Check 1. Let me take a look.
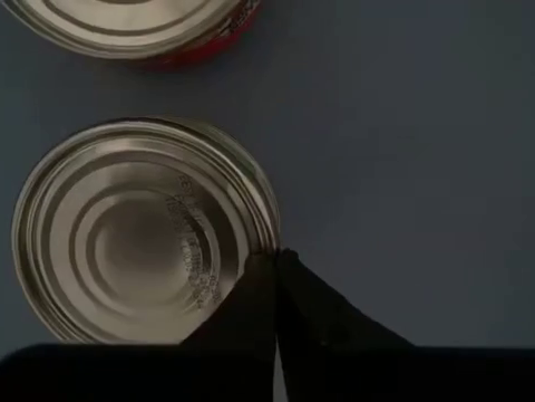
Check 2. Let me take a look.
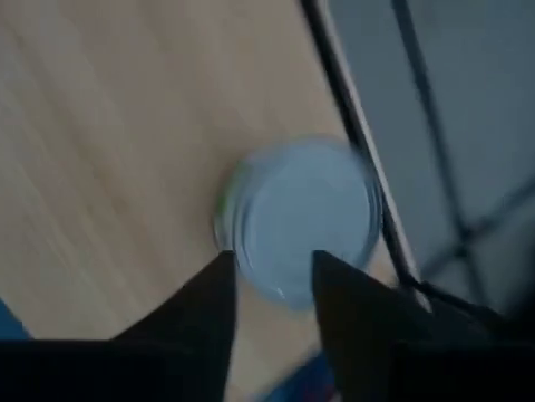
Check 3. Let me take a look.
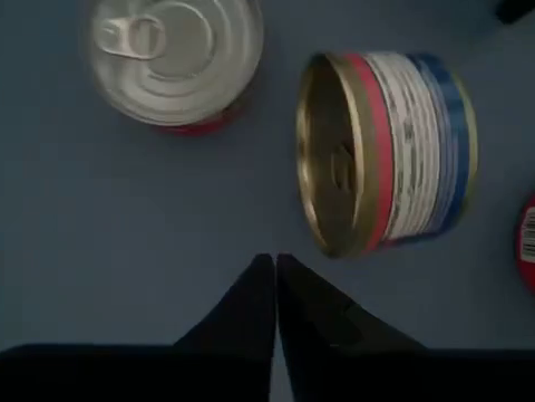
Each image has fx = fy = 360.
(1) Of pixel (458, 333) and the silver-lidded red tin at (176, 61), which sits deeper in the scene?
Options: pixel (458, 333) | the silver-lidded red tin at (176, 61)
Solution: pixel (458, 333)
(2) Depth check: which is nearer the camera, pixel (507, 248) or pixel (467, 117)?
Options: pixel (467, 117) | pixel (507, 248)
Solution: pixel (467, 117)
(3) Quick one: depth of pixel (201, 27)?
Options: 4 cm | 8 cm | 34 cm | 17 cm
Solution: 17 cm
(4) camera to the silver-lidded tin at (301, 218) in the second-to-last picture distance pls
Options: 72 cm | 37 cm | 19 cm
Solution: 19 cm
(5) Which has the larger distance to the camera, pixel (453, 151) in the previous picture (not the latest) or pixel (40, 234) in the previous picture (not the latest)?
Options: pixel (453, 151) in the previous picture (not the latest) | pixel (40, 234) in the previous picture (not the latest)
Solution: pixel (453, 151) in the previous picture (not the latest)
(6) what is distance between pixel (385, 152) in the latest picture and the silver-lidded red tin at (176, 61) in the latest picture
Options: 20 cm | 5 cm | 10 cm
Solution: 10 cm
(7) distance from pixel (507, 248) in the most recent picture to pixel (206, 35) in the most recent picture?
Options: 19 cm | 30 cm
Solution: 19 cm
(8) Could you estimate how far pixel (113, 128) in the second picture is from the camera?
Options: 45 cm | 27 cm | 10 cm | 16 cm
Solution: 16 cm
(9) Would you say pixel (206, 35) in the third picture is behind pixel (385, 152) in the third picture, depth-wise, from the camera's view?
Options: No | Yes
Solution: Yes
